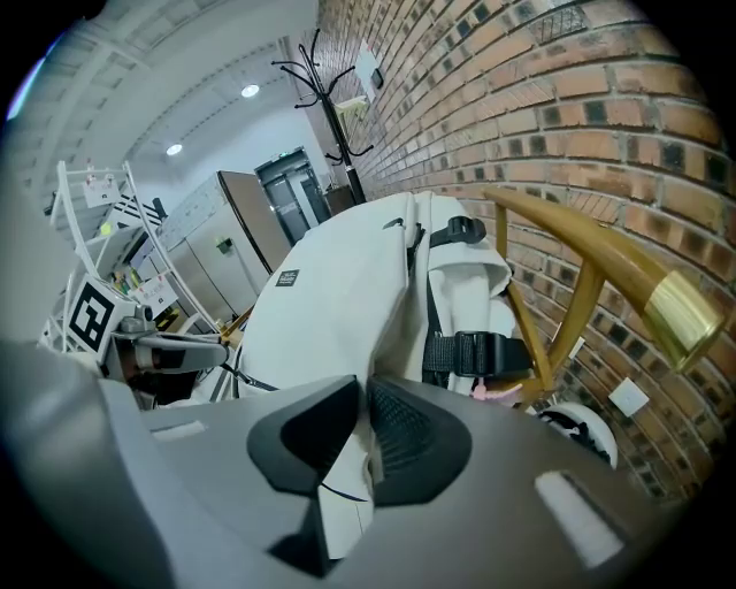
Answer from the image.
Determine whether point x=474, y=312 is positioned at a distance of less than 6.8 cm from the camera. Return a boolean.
false
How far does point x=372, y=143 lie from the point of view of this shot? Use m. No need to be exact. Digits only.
1.08
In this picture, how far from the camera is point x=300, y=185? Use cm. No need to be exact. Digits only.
412
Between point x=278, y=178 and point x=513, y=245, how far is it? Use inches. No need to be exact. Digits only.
214
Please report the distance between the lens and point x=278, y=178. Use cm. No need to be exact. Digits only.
395
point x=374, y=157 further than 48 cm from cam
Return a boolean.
true
